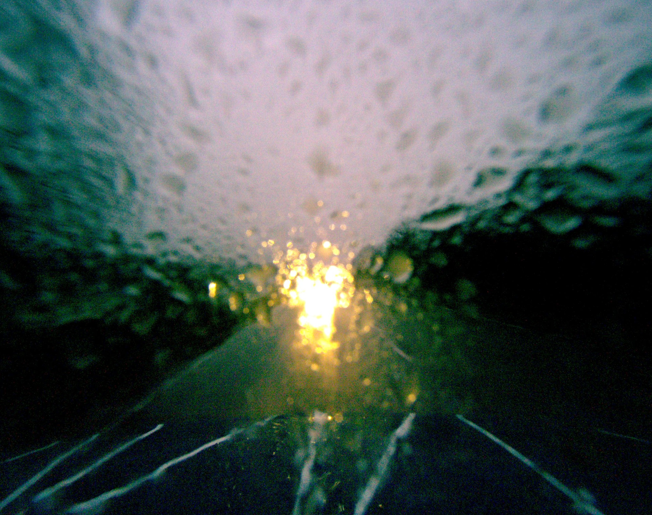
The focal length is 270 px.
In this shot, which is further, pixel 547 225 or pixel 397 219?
pixel 397 219

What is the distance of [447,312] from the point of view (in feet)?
36.4

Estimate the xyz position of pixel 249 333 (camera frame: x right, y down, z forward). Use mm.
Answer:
(-2346, 2349, 8118)

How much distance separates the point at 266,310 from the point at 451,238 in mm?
17225

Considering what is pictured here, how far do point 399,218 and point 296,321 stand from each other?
1201 inches

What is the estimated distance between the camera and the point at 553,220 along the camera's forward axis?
12626 mm

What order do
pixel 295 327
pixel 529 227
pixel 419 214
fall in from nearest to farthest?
pixel 295 327 < pixel 529 227 < pixel 419 214

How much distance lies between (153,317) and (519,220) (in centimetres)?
2198

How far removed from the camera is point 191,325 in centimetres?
1444

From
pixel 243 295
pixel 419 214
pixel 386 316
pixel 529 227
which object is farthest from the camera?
pixel 243 295

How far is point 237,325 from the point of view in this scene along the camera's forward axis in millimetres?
9303

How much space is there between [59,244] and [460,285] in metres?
24.3

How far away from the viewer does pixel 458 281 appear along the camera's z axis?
19395mm

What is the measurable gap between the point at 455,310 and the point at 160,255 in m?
16.1

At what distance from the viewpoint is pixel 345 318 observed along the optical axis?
33.2 ft

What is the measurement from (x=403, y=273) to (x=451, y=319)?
24584 millimetres

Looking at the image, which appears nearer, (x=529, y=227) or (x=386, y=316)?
(x=386, y=316)

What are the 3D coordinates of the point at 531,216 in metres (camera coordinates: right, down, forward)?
(9.45, -1.83, 12.76)

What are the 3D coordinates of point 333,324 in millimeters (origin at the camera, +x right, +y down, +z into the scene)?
(250, 2289, 8991)

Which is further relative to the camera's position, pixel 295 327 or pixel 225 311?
pixel 225 311

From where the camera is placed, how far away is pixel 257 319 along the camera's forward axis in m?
11.1

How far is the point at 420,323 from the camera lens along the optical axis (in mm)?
9078

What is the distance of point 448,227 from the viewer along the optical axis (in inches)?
1027
